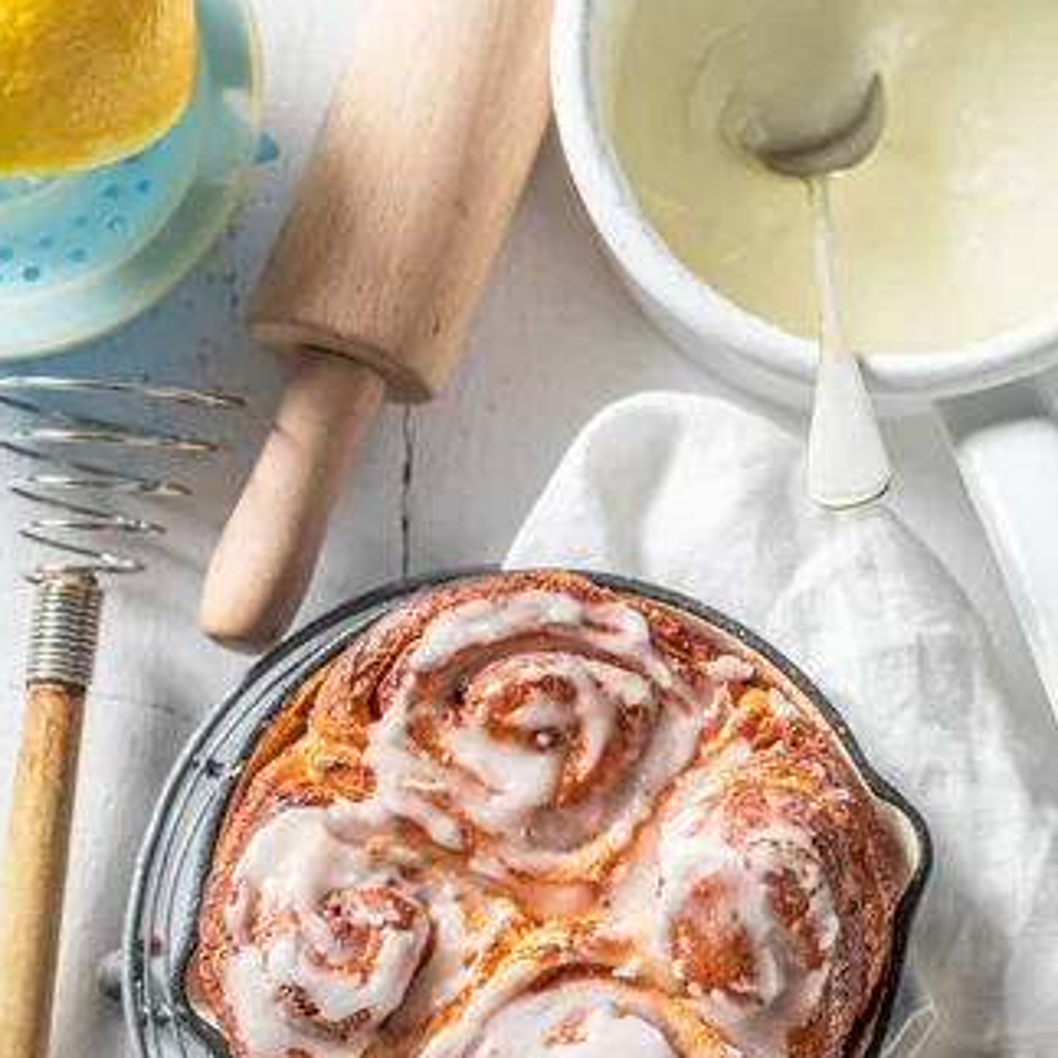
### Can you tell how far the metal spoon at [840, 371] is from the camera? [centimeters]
Roughly 83.7 cm.

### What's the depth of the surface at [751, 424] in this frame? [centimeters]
Roughly 88.9 cm from the viewpoint.

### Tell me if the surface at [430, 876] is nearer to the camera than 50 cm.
No.

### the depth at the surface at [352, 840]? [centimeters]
79.1 cm.

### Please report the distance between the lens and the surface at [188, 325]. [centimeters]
Looks like 92.9 cm.

